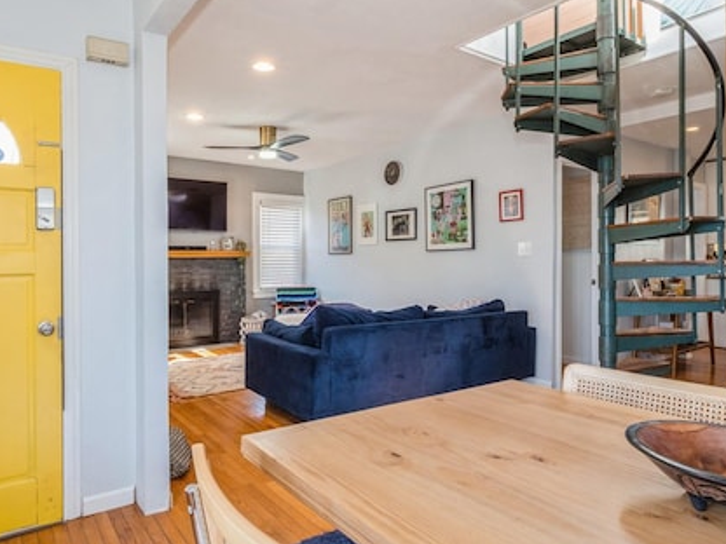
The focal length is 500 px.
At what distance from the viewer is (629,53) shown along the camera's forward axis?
139 inches

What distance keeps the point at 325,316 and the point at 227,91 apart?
6.64 feet

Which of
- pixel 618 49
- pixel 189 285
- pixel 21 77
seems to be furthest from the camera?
pixel 189 285

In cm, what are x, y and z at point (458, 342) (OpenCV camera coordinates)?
(69, 52, 382)

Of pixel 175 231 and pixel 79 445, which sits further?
pixel 175 231

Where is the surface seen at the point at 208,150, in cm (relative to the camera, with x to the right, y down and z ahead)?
(-194, -151, 605)

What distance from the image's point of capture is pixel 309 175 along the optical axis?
7304mm

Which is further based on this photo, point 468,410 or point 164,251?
point 164,251

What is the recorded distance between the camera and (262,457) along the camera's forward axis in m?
1.03

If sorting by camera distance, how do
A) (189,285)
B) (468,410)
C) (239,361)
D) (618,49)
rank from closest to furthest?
(468,410) < (618,49) < (239,361) < (189,285)

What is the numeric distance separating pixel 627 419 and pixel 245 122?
4415 mm

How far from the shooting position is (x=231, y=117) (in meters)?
4.67

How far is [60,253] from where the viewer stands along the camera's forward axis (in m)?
2.03

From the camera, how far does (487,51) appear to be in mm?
3368

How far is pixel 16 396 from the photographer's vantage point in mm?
1943

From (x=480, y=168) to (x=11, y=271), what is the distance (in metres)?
4.10

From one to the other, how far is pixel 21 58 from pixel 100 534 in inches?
78.6

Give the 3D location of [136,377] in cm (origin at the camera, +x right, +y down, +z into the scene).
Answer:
(-104, 48, 220)

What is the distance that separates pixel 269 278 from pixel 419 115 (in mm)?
3328

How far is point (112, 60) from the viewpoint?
214cm

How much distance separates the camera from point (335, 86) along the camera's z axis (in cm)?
387

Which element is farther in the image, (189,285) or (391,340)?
(189,285)

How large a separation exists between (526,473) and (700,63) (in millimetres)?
3786
